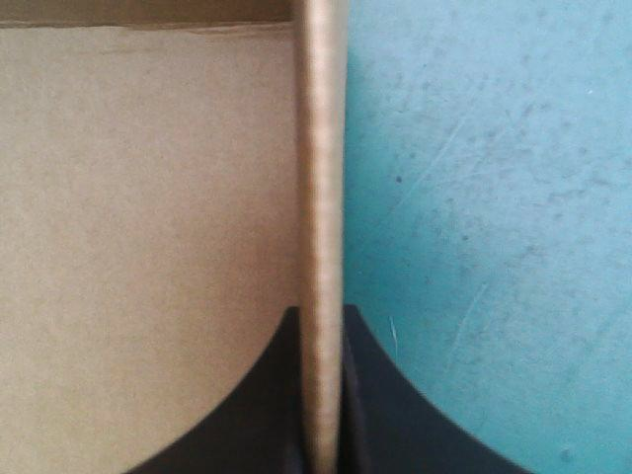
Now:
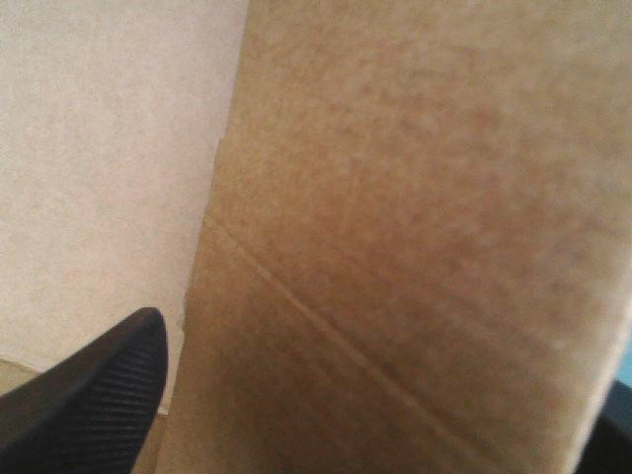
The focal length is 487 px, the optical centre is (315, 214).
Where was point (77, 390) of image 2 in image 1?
on the gripper
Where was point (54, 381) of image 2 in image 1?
on the gripper
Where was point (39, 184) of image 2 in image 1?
out of view
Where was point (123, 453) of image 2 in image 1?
on the gripper
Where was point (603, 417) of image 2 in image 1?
on the gripper
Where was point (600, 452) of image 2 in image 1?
on the gripper
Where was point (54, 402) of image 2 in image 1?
on the gripper
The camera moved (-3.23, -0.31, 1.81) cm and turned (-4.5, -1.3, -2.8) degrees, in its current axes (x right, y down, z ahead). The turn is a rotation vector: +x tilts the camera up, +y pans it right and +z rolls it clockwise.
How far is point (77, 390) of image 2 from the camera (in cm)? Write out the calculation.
In image 1: it moves with the camera, so can't triangulate
Estimated depth ≈ 8.2 cm
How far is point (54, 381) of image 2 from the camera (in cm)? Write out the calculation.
In image 1: it moves with the camera, so can't triangulate
Estimated depth ≈ 8.5 cm
